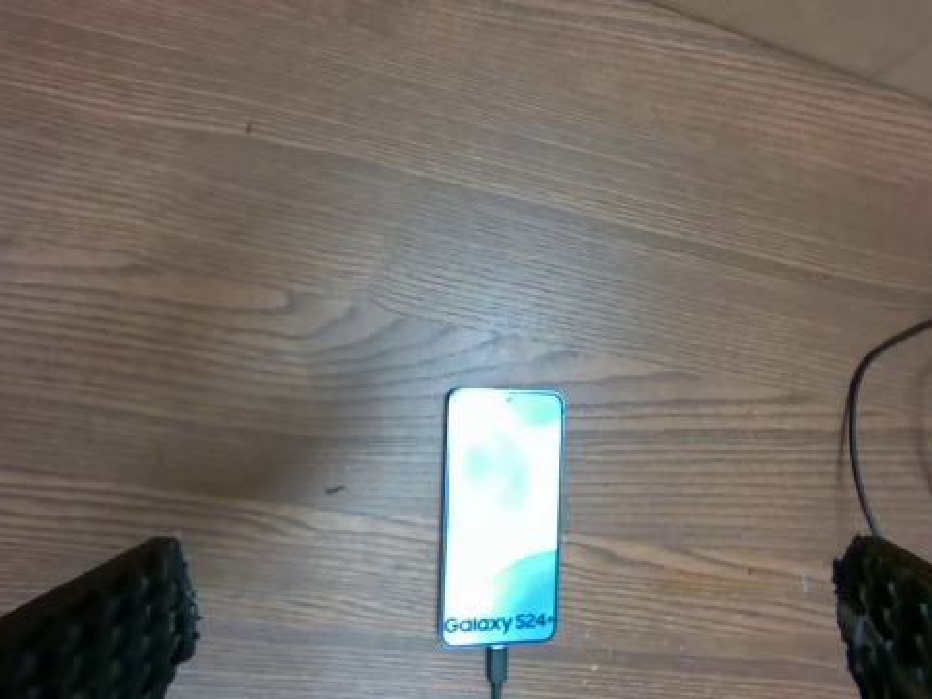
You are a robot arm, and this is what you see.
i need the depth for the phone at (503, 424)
392 mm
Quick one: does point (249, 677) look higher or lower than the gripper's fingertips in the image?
lower
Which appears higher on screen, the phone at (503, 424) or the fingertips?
the phone at (503, 424)
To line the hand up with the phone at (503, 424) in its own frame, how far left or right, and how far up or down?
6 mm right, then 142 mm down
